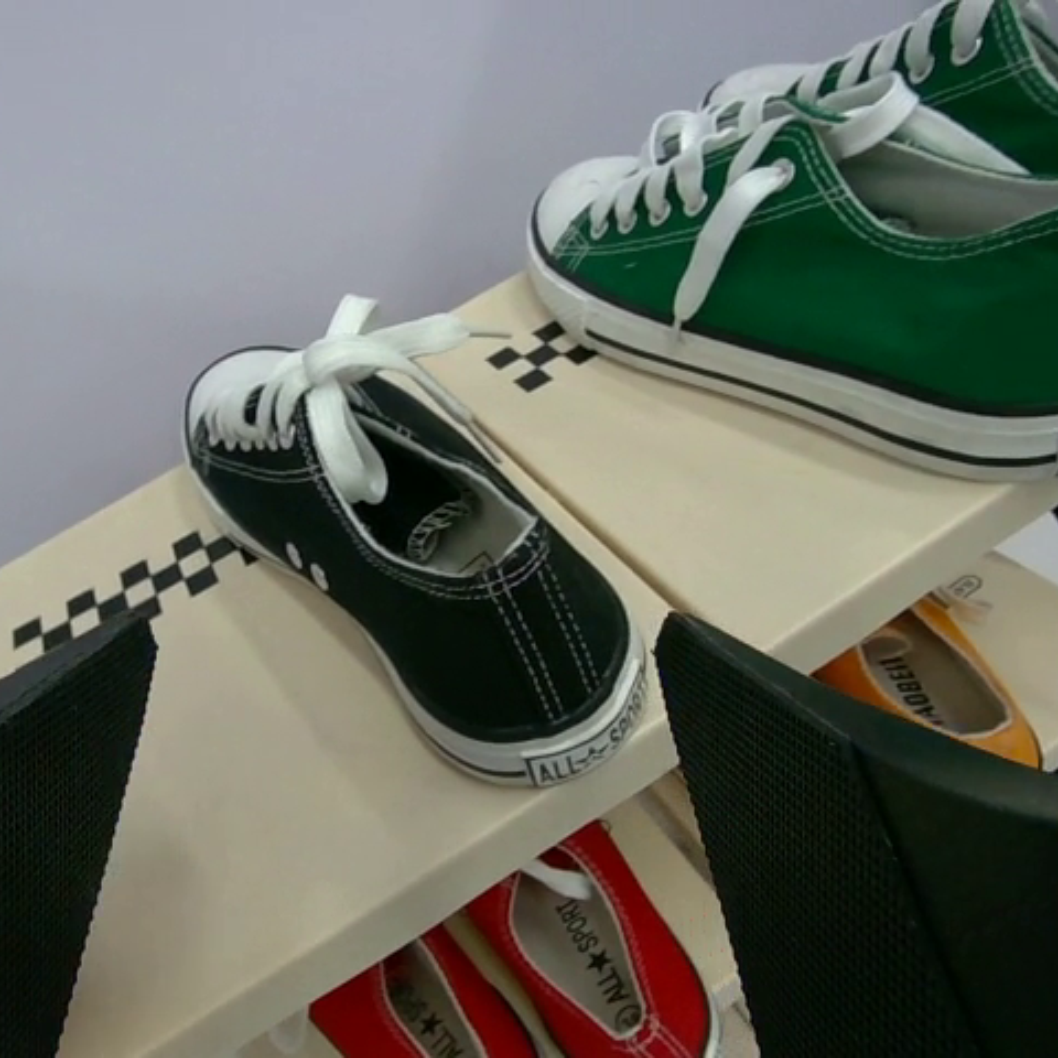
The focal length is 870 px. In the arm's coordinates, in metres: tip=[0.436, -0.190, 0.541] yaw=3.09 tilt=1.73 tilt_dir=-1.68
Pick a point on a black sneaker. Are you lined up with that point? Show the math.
Black sneaker: pixel (505, 644)
Spot straight below the gripper: (539, 883)
Error right in the image ≈ 0.011 m (measured parallel to the ground, though from here the point appears left of the landing spot)
Error up in the image ≈ 0.026 m
Image right, in the arm's axes = (cos(yaw), sin(yaw)) = (cos(3.09), sin(3.09)) = (-0.999, 0.052)
Image up, in the arm's axes = (-sin(yaw), cos(yaw)) = (-0.052, -0.999)
Move = error right × image right + error up × image up = 0.011 × (-0.999, 0.052) + 0.026 × (-0.052, -0.999) = (-0.012, -0.025) m
Target = tip + move = (0.436, -0.190) + (-0.012, -0.025) = (0.424, -0.215) m
Length of the move = √((-0.012)² + (-0.025)²) = 0.028 m
Lined up (within 0.02 m)? 0.028 ≥ 0.02, so no
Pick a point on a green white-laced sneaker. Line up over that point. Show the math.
Green white-laced sneaker: pixel (829, 263)
Spot straight below the gripper: (539, 883)
Error right in the image ≈ 0.122 m
Error up in the image ≈ 0.144 m
Image right, in the arm's axes = (cos(yaw), sin(yaw)) = (cos(3.09), sin(3.09)) = (-0.999, 0.052)
Image up, in the arm's axes = (-sin(yaw), cos(yaw)) = (-0.052, -0.999)
Move = error right × image right + error up × image up = 0.122 × (-0.999, 0.052) + 0.144 × (-0.052, -0.999) = (-0.129, -0.138) m
Target = tip + move = (0.436, -0.190) + (-0.129, -0.138) = (0.307, -0.328) m
Length of the move = √((-0.129)² + (-0.138)²) = 0.189 m
Lined up to begin with (within 0.02 m)? 0.189 ≥ 0.02, so no
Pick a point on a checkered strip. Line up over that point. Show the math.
Checkered strip: pixel (197, 556)
Spot straight below the gripper: (539, 883)
Error right in the image ≈ -0.123 m
Error up in the image ≈ 0.161 m
Image right, in the arm's axes = (cos(yaw), sin(yaw)) = (cos(3.09), sin(3.09)) = (-0.999, 0.052)
Image up, in the arm's axes = (-sin(yaw), cos(yaw)) = (-0.052, -0.999)
Move = error right × image right + error up × image up = -0.123 × (-0.999, 0.052) + 0.161 × (-0.052, -0.999) = (0.115, -0.167) m
Target = tip + move = (0.436, -0.190) + (0.115, -0.167) = (0.551, -0.357) m
Length of the move = √(0.115² + (-0.167)²) = 0.203 m
Lined up to begin with (within 0.02 m)? 0.203 ≥ 0.02, so no
